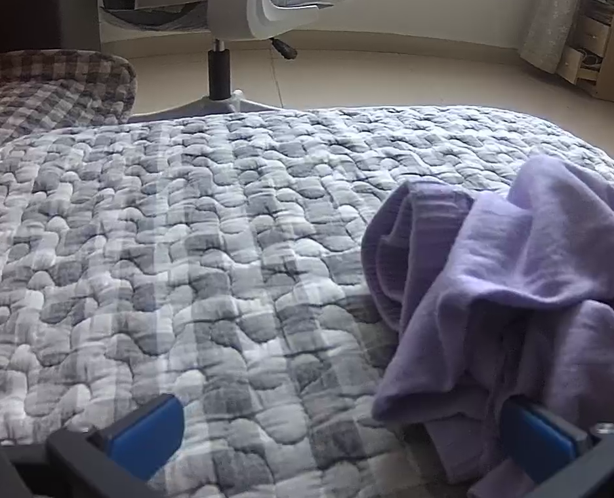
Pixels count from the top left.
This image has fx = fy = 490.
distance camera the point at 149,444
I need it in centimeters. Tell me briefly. 11.5 centimetres from the camera.
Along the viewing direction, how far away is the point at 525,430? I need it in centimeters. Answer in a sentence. It's roughly 10.8 centimetres from the lens.
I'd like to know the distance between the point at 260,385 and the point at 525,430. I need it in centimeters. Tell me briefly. About 10.2 centimetres.
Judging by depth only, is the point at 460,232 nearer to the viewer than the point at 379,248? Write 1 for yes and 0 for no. 1
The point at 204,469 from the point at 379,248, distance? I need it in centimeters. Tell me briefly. About 11.5 centimetres apart.
